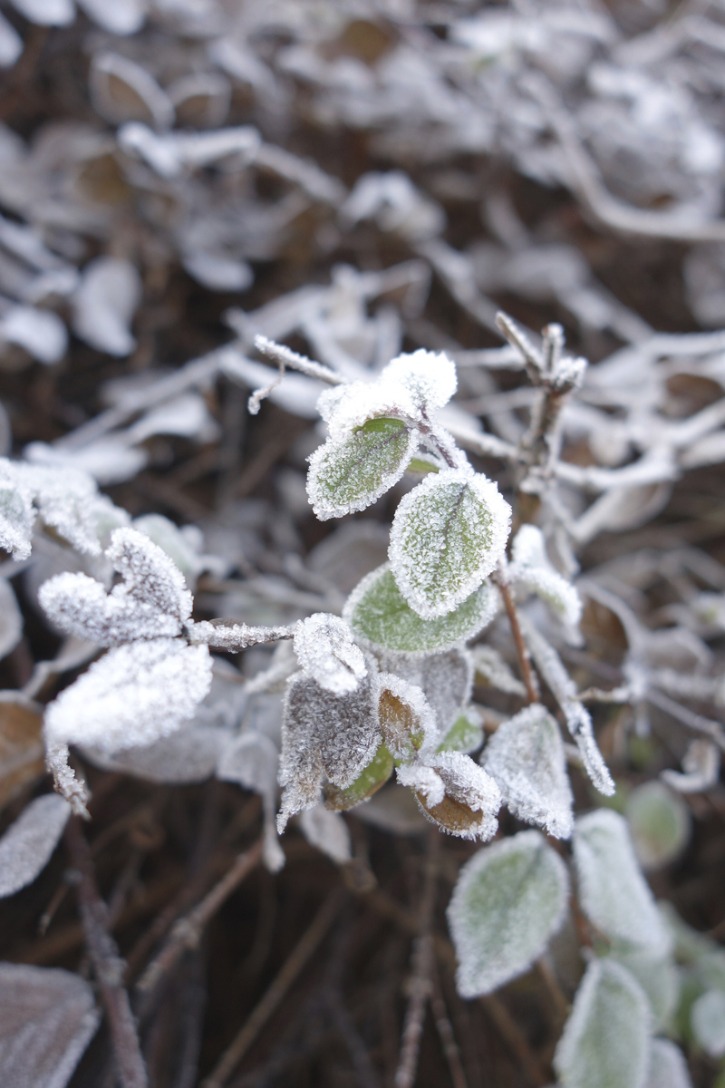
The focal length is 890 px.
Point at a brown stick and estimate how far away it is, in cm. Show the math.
Position in the image: (197, 920)
Endpoints: (140, 992), (261, 840)
Apparent span = sqrt((261 - 140)^2 + (992 - 840)^2) = 194 px
Physical span ≈ 4.4 cm
Distance from the camera = focal length * physical span / apparent span = 890 * 4.4 / 194 = 20.2 cm
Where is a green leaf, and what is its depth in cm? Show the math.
Position in the image: (505, 909)
Endpoints: (468, 996), (539, 833)
Apparent span = sqrt((539 - 468)^2 + (996 - 833)^2) = 178 px
Physical span ≈ 3.8 cm
Distance from the camera = focal length * physical span / apparent span = 890 * 3.8 / 178 = 19.0 cm
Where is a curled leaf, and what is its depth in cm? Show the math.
Position in the image: (447, 539)
Endpoints: (416, 611), (475, 473)
Apparent span = sqrt((475 - 416)^2 + (611 - 473)^2) = 150 px
Physical span ≈ 2.5 cm
Distance from the camera = focal length * physical span / apparent span = 890 * 2.5 / 150 = 14.8 cm
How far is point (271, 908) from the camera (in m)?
0.27
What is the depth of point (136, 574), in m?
0.15
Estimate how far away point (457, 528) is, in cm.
15.1
